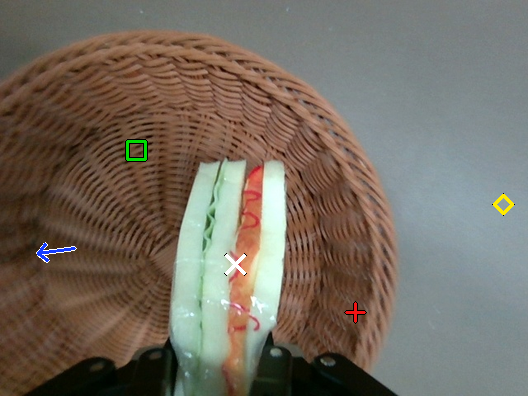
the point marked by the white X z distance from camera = 12.9 cm
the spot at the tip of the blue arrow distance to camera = 23.1 cm
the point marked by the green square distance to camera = 22.7 cm
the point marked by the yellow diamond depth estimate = 24.6 cm
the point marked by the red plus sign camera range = 20.5 cm
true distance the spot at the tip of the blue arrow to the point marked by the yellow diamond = 35.1 cm
